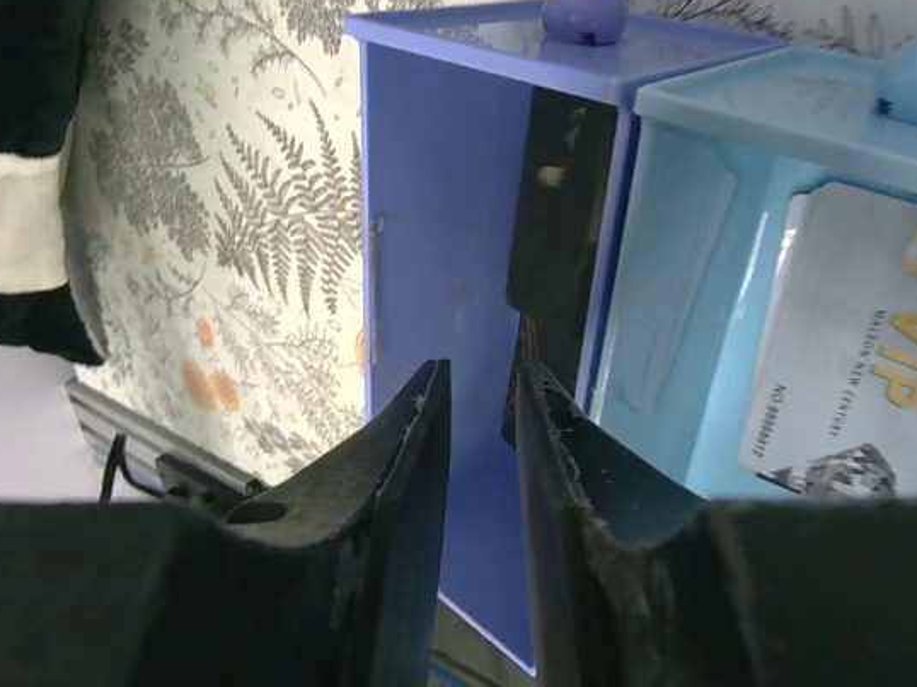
1. Would translating the gripper in the image's +x direction increase its horizontal distance from the purple bin at pixel (x=438, y=210)? (yes/no)
yes
2. Tell me whether the purple bin at pixel (x=438, y=210) needs to go down or up in the image to reach the tray at pixel (x=472, y=36).
up
